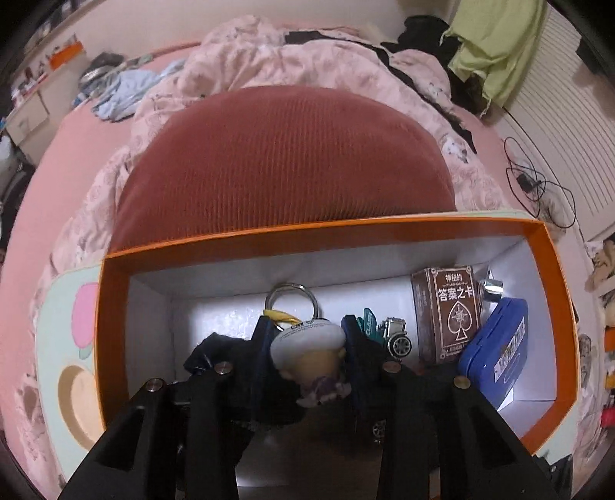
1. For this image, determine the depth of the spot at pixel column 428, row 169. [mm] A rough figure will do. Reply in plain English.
The depth is 157 mm.
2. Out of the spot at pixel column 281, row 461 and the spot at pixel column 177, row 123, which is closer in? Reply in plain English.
The closer one is the spot at pixel column 281, row 461.
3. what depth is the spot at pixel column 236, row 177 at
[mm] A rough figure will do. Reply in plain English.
It's 135 mm away.
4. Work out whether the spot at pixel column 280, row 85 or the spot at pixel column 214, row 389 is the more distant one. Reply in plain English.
The spot at pixel column 280, row 85.
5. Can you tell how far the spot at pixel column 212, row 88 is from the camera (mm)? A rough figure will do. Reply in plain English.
Depth: 318 mm.
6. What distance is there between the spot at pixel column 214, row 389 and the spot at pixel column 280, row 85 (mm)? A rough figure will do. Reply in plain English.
Close to 231 mm.
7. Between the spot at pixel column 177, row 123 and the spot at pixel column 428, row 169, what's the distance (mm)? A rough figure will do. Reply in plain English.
Just about 211 mm.
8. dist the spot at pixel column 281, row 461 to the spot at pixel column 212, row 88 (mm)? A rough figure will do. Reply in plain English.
Straight line: 501 mm.
